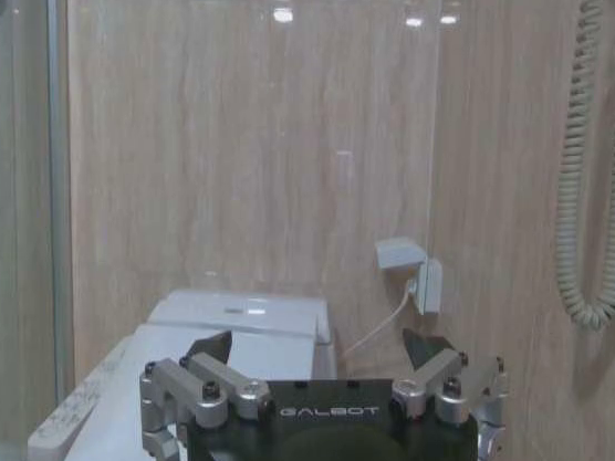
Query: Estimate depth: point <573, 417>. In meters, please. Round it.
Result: ~0.39 m.
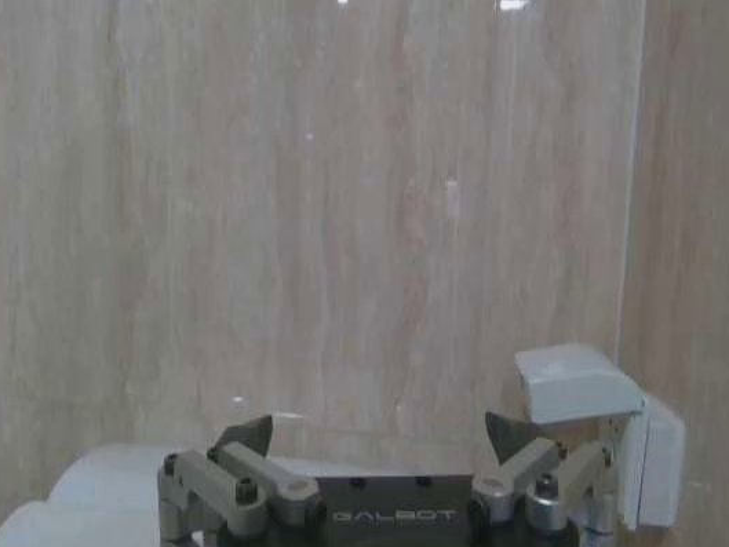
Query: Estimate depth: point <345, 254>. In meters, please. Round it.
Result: ~0.62 m.
